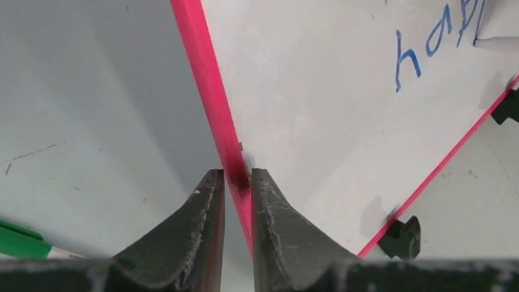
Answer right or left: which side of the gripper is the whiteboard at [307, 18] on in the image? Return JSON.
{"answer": "right"}
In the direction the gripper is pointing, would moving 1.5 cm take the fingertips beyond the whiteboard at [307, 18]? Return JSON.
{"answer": false}
